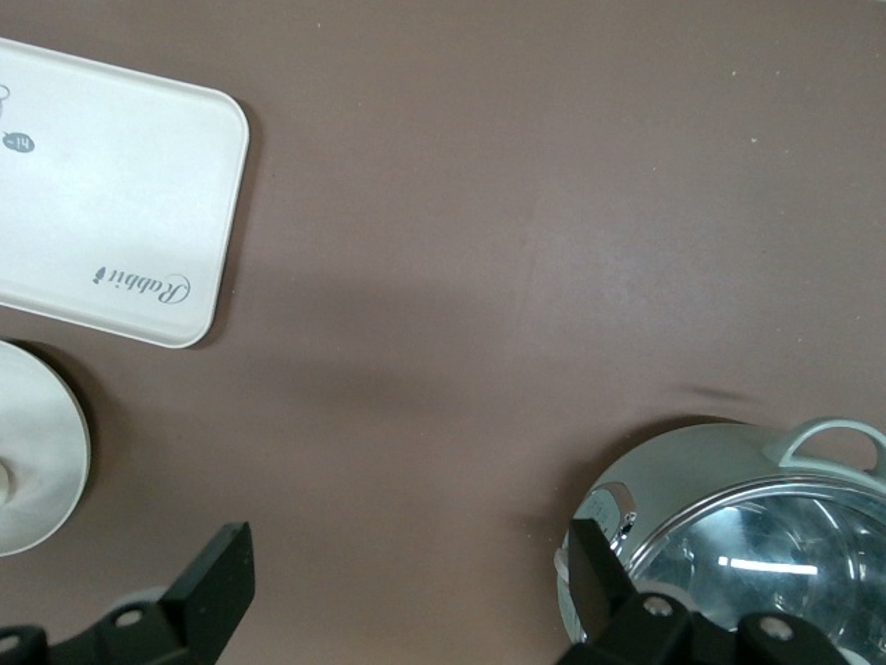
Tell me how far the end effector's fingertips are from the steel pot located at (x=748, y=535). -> 356 mm
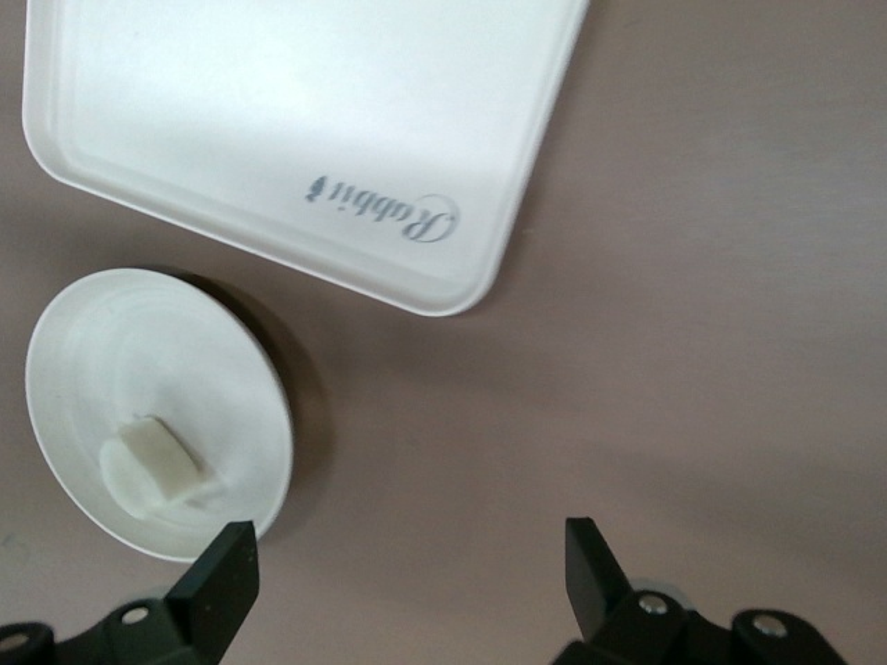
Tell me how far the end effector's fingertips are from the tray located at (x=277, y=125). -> 239 mm
